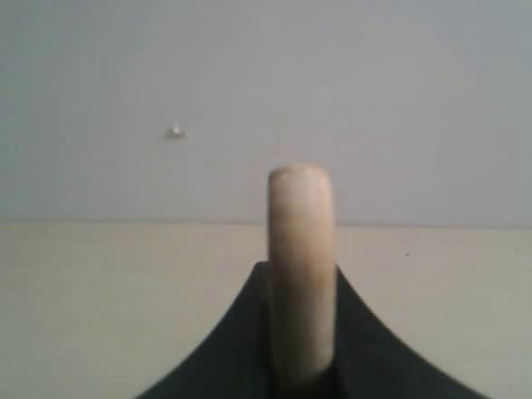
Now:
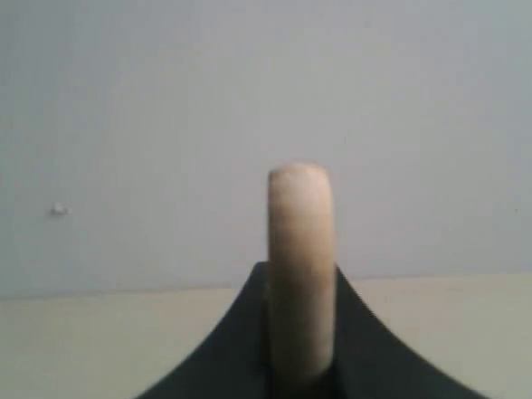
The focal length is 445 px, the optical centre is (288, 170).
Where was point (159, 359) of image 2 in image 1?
hidden
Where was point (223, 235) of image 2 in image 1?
[332, 167]
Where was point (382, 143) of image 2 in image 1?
[522, 77]
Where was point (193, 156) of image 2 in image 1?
[311, 82]
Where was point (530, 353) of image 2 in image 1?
out of view
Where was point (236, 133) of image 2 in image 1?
[361, 58]
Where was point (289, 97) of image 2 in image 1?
[427, 20]
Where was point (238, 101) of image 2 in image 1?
[369, 23]
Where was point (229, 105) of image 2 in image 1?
[358, 27]
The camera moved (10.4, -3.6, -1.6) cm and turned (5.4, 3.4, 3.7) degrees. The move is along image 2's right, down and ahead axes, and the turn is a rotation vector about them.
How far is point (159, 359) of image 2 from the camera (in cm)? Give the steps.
Same point in image 1: hidden, so can't triangulate
Depth by eye ≈ 45.8 cm
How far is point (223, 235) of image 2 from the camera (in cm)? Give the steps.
Same point in image 1: (332, 167)
Lens distortion: small
Corrected for the turn = (332, 167) rotated by (-5.4, -3.4, -3.7) degrees = (307, 207)
Shift in x = 307 - 223 = 84 px
Pixels from centre = 307 - 288 = 19 px
Depth = (focal length × move right - pixels from centre × move ahead) / shift = (445 × 10.4 - 19 × (-1.6)) / 84 = (4628 - (-30.4)) / 84 = 4658.4 / 84 = 55.5 cm
